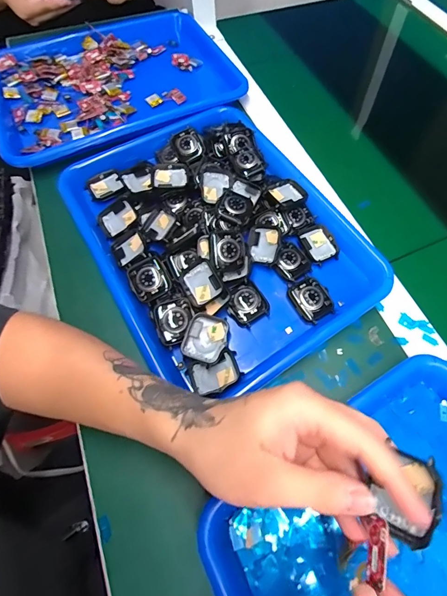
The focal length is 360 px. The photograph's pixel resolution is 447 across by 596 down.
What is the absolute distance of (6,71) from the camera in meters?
0.518

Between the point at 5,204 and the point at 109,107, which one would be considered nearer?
the point at 109,107

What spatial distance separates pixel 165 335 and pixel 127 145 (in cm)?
24.8

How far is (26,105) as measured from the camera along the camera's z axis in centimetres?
49.6

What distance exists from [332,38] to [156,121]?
527 millimetres

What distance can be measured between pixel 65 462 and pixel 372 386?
0.401 meters

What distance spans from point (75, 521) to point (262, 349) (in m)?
0.266

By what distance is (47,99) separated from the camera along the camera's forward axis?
50.0cm

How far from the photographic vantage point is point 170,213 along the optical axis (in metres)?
0.397

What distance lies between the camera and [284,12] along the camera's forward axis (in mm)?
616

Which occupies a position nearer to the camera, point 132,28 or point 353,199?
point 132,28

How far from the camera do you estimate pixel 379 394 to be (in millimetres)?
313

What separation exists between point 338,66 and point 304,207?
2.007 feet

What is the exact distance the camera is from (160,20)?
54.5cm

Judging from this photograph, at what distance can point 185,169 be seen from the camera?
0.414 metres

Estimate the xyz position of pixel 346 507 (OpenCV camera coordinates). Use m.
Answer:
(0.068, 0.110, 0.207)

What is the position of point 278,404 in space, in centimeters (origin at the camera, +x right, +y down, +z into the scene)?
(3.3, 5.8, 21.4)

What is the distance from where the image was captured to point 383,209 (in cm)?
117.5

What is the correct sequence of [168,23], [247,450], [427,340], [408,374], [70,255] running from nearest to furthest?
[247,450] → [408,374] → [427,340] → [70,255] → [168,23]

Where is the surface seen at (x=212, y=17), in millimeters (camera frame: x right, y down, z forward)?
(-17, -475, 549)

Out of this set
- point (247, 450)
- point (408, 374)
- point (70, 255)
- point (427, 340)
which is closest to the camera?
point (247, 450)

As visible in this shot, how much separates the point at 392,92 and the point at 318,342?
942 mm

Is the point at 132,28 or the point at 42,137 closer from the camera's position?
the point at 42,137
